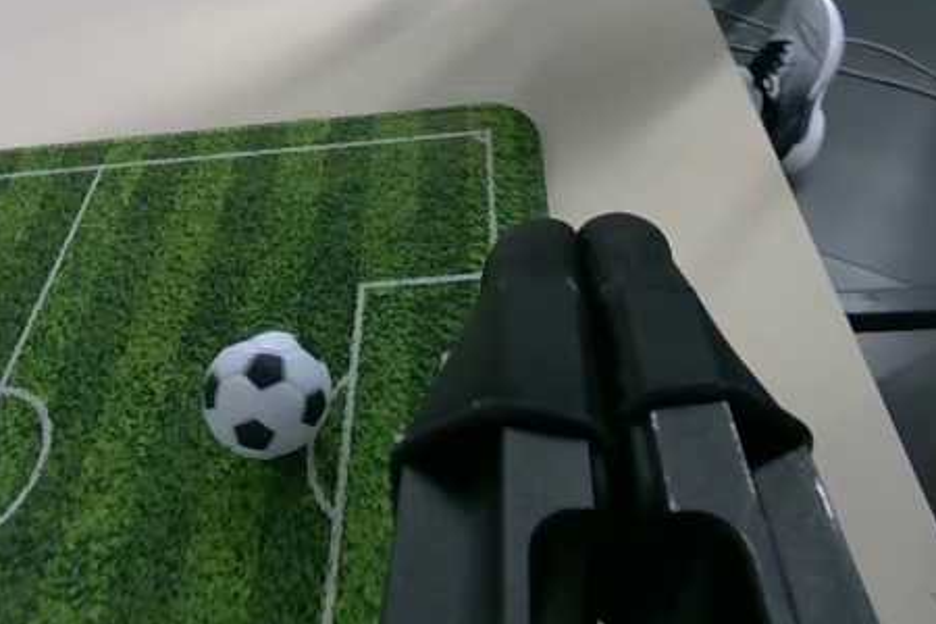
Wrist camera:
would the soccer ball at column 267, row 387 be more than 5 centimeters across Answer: no
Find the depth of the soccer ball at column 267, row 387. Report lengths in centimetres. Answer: 15.3 centimeters
